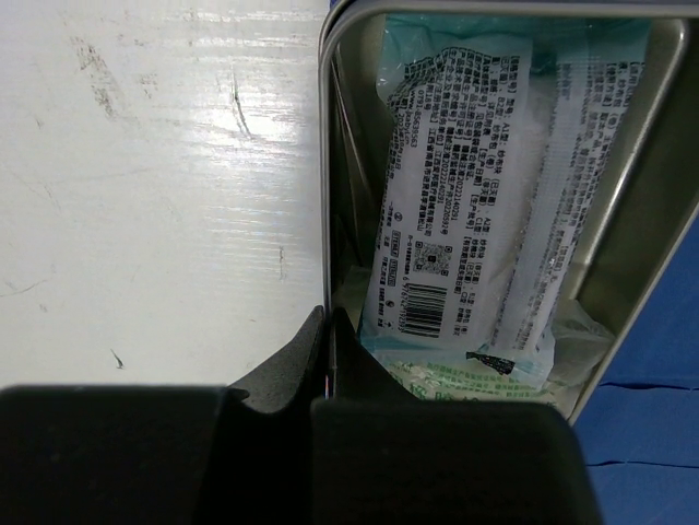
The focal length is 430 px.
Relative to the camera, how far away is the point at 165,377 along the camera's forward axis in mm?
207

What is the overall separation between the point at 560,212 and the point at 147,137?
0.386 ft

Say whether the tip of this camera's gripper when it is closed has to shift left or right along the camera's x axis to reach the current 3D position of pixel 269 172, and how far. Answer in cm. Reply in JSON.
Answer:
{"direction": "left", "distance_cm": 1.8}

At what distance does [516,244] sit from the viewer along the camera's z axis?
0.11 meters

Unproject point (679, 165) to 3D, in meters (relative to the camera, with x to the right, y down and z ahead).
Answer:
(0.088, -0.026, 0.112)

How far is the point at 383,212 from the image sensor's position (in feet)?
0.37

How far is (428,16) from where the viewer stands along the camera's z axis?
0.10 m

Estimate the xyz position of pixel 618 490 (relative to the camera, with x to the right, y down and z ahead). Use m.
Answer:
(0.156, 0.129, 0.243)

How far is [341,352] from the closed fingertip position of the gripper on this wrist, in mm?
49

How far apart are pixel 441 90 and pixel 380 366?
62mm

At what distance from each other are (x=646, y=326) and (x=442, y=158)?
11.9 cm

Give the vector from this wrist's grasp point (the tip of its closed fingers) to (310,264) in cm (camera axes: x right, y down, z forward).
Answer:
(-0.8, -1.8, 0.6)

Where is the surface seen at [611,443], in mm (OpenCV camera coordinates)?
(133, 90, 213)

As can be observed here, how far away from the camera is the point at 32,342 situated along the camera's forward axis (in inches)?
7.75

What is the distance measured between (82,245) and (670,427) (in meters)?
0.27

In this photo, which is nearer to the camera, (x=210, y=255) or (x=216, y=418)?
(x=216, y=418)

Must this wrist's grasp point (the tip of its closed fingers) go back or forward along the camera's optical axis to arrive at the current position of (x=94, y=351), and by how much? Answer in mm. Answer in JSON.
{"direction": "forward", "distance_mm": 48}

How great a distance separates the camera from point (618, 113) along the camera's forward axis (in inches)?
3.71

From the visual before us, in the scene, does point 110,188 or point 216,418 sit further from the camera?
point 110,188

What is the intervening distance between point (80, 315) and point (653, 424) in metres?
0.27

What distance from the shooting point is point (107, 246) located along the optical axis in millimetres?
157

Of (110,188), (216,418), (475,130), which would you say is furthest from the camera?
(110,188)

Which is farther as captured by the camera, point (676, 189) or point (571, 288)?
point (571, 288)

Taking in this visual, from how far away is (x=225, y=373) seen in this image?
201 millimetres

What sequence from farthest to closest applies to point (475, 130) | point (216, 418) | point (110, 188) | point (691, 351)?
point (691, 351) → point (110, 188) → point (475, 130) → point (216, 418)

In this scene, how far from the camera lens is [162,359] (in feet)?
0.65
